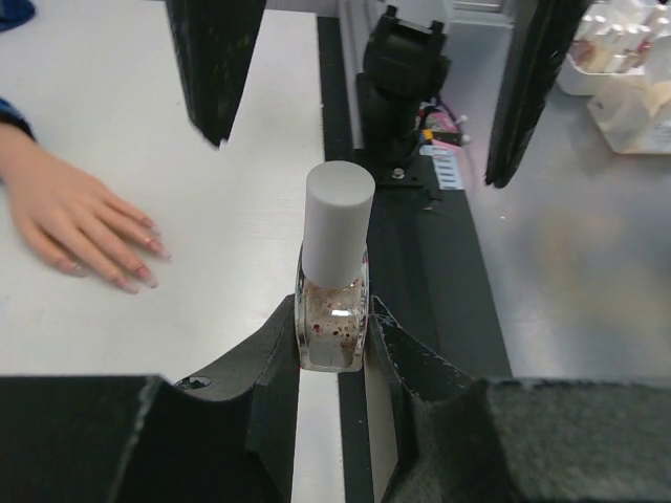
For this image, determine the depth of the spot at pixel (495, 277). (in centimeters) 44.3 cm
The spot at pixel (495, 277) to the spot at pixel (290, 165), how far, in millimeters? 265 mm
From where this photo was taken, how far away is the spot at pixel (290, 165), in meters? 0.490 m
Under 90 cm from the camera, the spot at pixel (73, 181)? yes
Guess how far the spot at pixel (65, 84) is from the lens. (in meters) 0.508 m
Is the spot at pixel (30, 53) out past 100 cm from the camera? no
